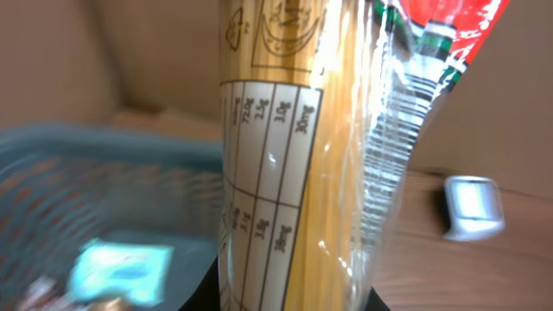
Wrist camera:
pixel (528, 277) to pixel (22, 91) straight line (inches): 41.8
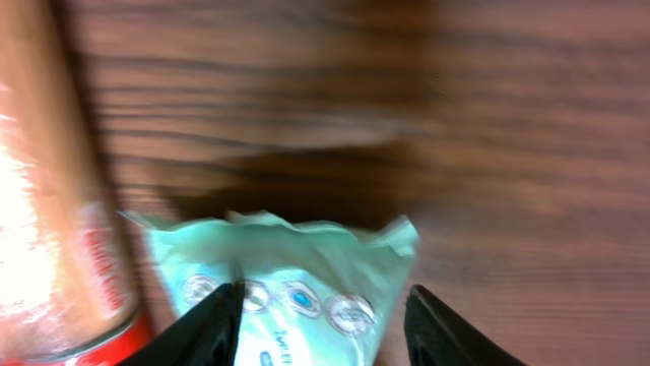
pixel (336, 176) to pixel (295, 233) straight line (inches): 0.8
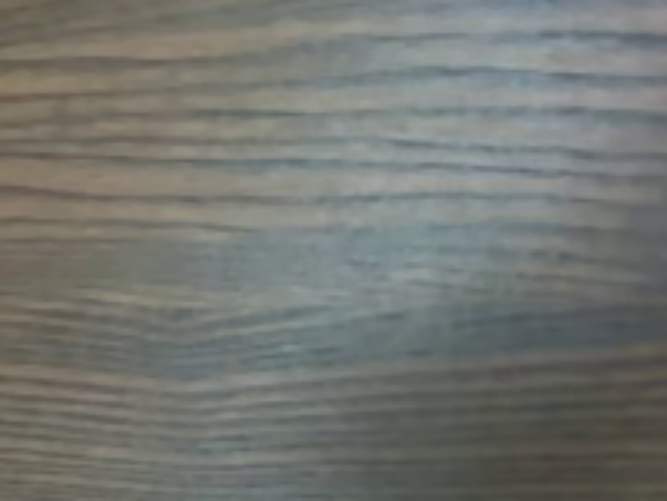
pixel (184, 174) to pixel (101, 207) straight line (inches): 1.0
